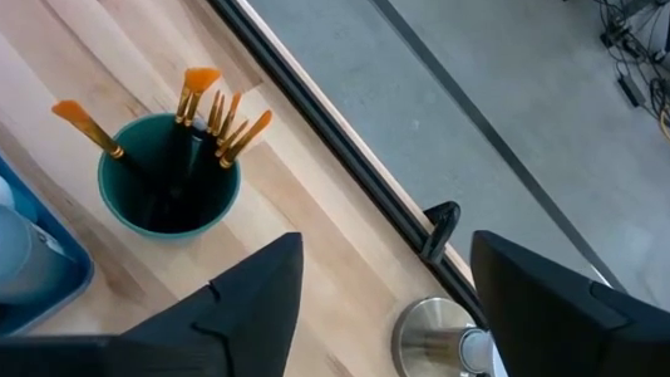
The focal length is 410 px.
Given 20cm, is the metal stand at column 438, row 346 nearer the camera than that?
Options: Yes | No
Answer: No
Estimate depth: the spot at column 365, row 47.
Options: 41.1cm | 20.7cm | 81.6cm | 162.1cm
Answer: 162.1cm
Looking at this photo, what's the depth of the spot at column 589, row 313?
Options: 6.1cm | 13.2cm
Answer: 6.1cm
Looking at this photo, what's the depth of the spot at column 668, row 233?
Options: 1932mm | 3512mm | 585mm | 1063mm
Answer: 1932mm
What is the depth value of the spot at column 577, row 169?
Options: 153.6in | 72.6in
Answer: 72.6in
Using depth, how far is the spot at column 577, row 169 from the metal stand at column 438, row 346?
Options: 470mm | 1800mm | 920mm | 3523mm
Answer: 1800mm
